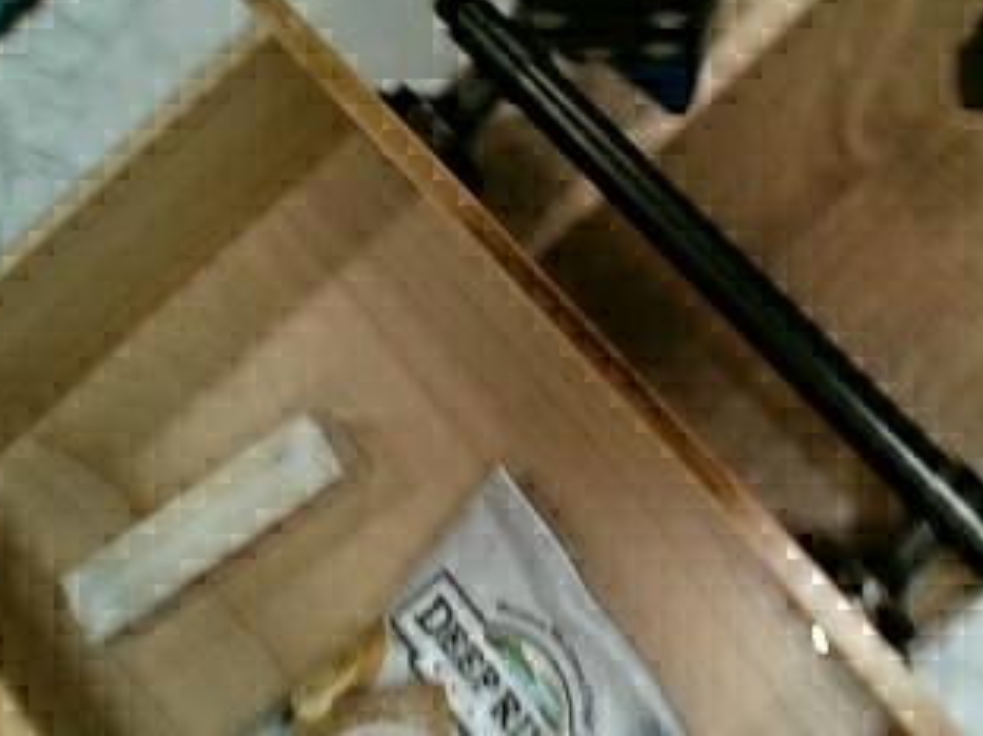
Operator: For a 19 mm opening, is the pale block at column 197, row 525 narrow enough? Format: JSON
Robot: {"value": false}
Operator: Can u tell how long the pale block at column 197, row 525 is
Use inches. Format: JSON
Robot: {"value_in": 4.7}
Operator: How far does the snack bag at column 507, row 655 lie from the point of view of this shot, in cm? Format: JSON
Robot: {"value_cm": 35.8}
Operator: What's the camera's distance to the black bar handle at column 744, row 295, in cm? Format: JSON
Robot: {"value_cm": 34.3}
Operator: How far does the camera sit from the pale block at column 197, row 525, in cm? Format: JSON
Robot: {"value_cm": 38.0}
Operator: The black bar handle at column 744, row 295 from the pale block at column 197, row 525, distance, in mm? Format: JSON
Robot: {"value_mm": 229}
